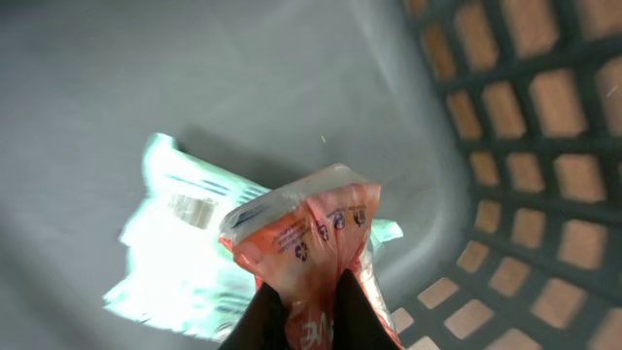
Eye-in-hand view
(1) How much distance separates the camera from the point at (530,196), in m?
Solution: About 0.15 meters.
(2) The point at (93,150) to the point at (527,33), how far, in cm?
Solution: About 19 centimeters.
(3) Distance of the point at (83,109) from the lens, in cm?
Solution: About 14 centimeters.
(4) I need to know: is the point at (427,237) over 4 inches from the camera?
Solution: Yes.
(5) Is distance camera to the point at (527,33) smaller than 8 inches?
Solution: Yes.
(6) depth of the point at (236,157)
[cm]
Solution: About 16 centimeters.
